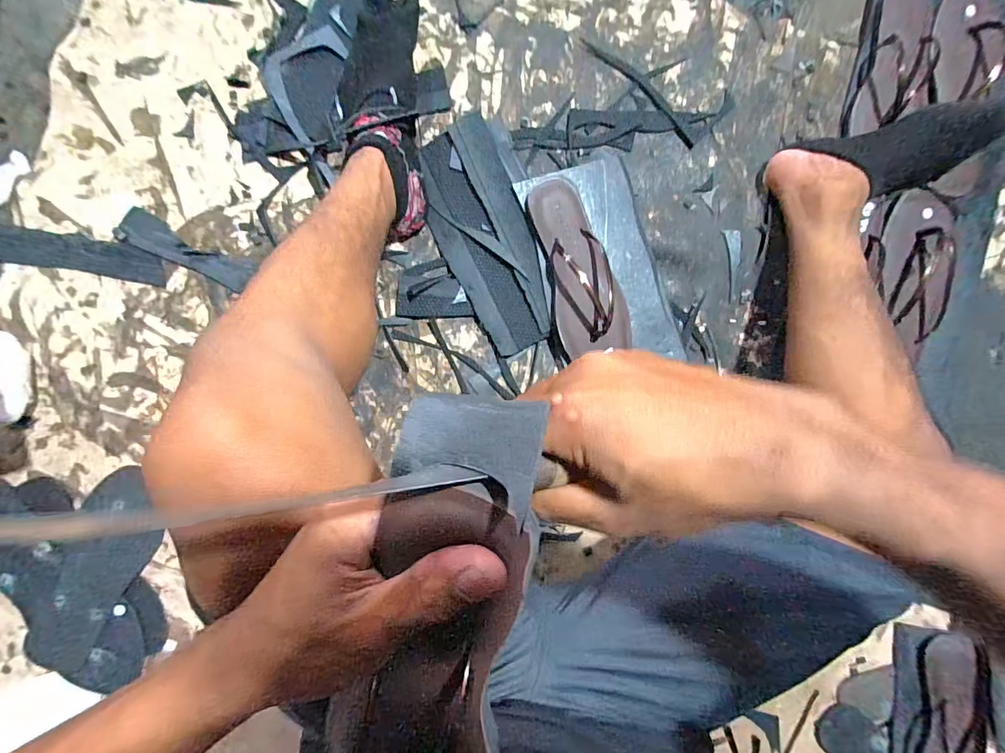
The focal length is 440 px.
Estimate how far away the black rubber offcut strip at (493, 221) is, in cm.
53.9
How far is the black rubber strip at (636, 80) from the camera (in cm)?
55.8
